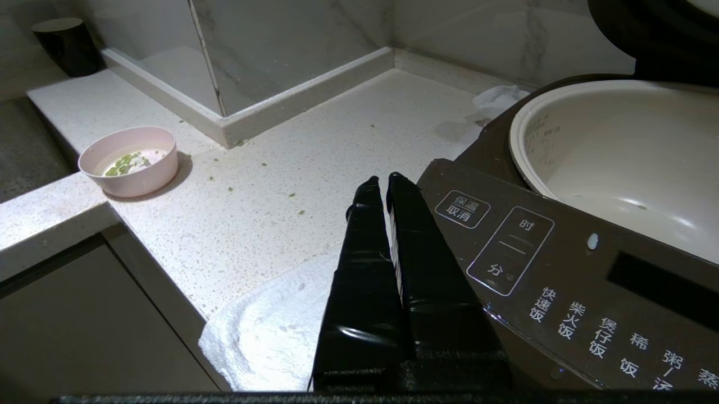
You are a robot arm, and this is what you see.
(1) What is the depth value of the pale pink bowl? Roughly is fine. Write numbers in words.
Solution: Nineteen inches
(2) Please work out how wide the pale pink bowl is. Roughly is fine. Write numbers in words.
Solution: Five inches
